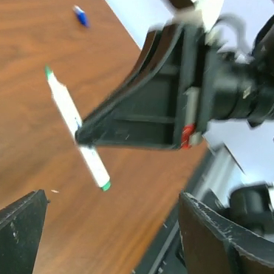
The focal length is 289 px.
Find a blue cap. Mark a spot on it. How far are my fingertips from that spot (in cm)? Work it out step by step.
Where the fingertips would meet: pixel (110, 198), depth: about 14.8 cm
Blue cap: pixel (80, 17), depth: about 58.0 cm
Ahead = object depth - fingertip depth = 58.0 - 14.8 = 43.2 cm
Right of the fingertips: about -8.6 cm
Down from the fingertips: about -29.5 cm
Total distance = sqrt(ahead^2 + right^2 + down^2) = sqrt(43.2^2 + (-8.6)^2 + (-29.5)^2) = 53.0 cm
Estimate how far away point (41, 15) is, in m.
0.52
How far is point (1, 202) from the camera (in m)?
0.33
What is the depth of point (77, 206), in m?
0.40
